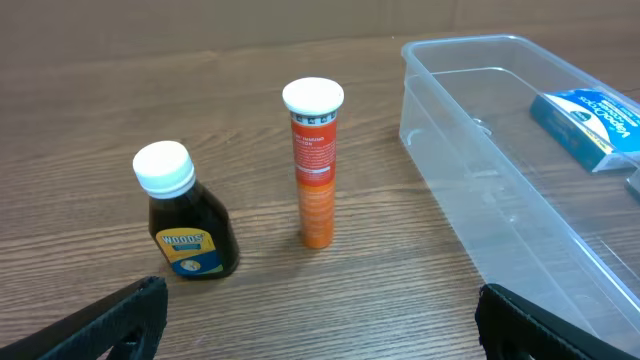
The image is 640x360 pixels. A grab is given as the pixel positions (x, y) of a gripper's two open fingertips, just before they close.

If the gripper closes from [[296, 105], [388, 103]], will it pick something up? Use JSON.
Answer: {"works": false, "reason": "misses"}

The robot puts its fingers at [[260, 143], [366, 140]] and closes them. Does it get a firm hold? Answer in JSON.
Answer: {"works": true}

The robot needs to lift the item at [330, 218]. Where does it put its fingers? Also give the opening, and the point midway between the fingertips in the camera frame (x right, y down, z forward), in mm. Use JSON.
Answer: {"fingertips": [[268, 137], [358, 135]], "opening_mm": 55, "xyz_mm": [-5, -27, 200]}

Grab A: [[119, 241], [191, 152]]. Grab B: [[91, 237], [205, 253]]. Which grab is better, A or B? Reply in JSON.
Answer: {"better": "A", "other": "misses"}

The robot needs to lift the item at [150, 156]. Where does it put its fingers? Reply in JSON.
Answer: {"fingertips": [[146, 239], [209, 161]]}

